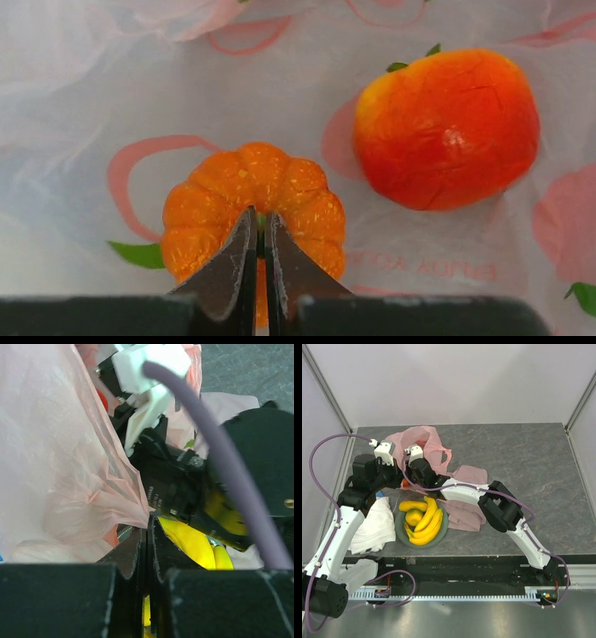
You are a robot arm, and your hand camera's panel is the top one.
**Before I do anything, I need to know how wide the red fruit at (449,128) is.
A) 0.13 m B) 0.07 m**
B) 0.07 m

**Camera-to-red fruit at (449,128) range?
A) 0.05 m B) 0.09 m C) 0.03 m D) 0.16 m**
D) 0.16 m

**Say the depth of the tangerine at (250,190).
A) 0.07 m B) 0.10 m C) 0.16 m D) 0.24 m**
C) 0.16 m

